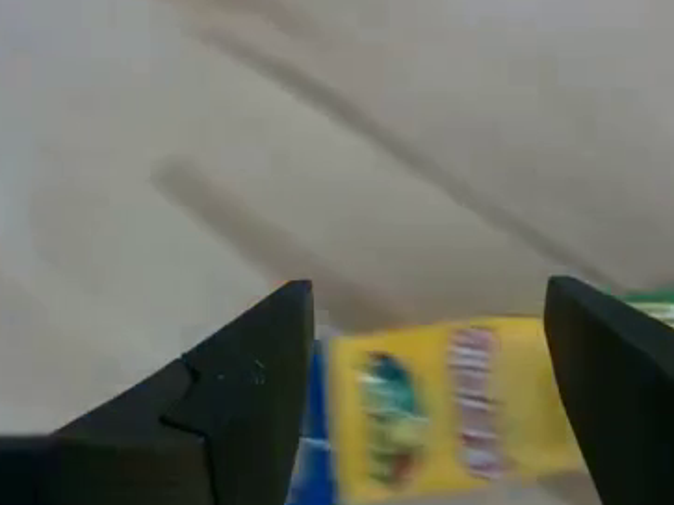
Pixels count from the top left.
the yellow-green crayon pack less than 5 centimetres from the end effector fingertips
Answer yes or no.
Yes
